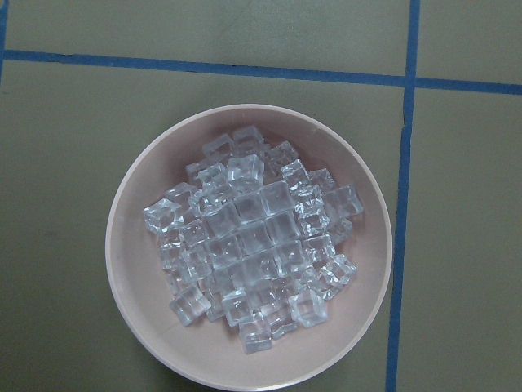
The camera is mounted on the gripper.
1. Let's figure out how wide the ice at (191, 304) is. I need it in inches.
1.1 in
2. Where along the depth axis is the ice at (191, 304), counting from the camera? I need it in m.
0.315 m
